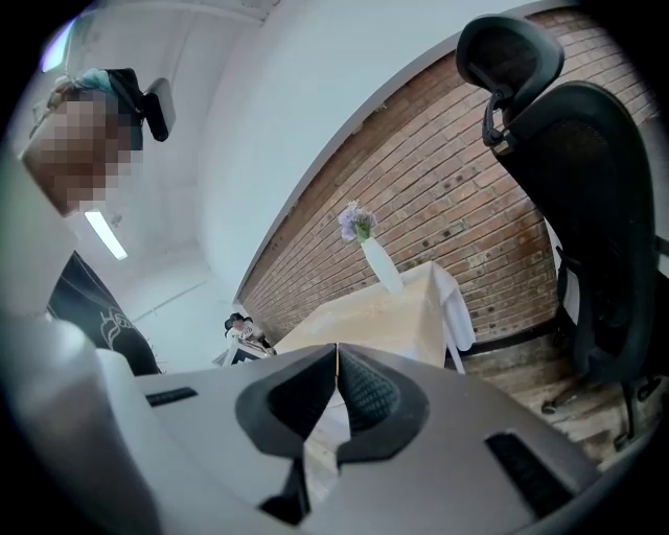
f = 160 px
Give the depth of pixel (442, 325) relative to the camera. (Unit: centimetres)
42.4 cm or so.
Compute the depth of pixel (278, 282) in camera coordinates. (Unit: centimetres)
Close to 166.6 cm.
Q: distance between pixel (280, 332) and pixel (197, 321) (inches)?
Roughly 71.6 in.
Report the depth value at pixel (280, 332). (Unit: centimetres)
It's roughly 229.6 cm from the lens.
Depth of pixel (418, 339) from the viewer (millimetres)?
That's 290 mm.
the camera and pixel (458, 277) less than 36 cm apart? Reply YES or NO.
NO
